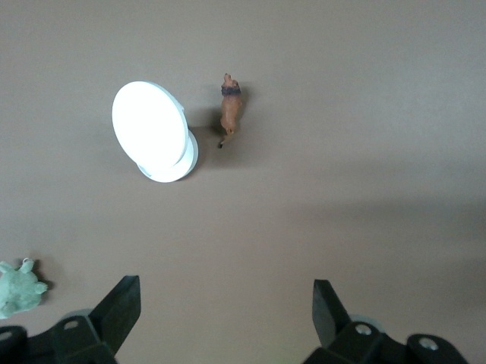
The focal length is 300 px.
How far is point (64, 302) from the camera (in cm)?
66.8
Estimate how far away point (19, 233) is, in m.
0.645
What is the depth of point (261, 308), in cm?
63.4
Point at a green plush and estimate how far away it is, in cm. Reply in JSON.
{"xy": [17, 289], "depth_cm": 61.6}
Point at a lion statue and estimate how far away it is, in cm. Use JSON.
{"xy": [231, 111], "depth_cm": 51.4}
